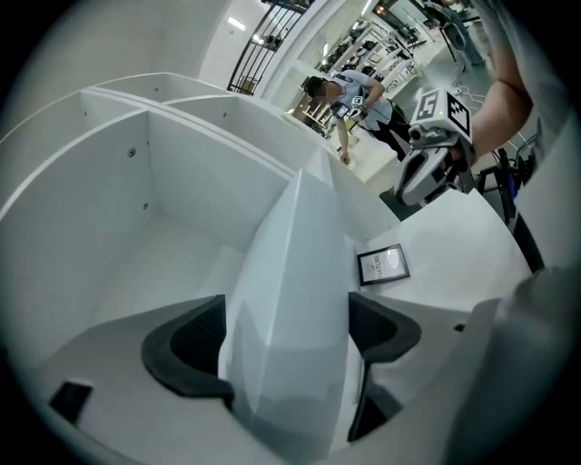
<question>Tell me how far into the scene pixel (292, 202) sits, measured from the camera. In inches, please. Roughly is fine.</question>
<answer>4 inches</answer>
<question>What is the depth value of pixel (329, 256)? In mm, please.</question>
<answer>103 millimetres</answer>
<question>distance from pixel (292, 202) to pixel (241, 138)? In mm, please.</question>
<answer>413 millimetres</answer>
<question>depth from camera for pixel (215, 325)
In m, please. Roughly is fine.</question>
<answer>0.08 metres</answer>
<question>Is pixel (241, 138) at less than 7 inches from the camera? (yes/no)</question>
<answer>No</answer>
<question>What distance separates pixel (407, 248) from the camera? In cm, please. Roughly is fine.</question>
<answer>48 centimetres</answer>
